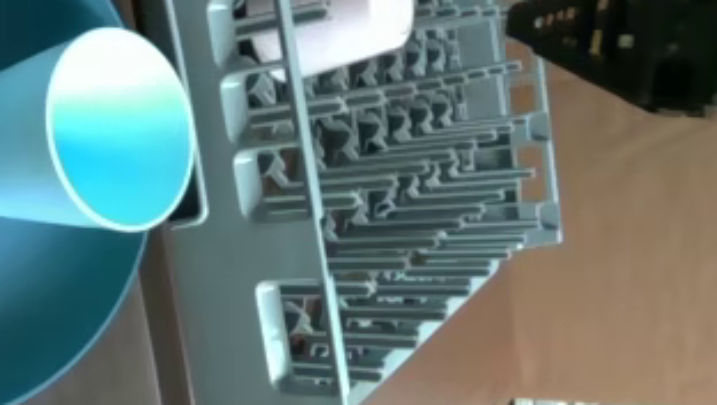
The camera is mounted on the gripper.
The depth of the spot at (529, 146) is 83.0 cm.
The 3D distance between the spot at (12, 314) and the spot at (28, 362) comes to 2.9 cm.
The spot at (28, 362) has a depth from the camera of 28.7 cm.
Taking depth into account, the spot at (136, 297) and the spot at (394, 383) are 33.6 cm apart.
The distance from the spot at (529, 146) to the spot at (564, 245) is 18.1 cm.
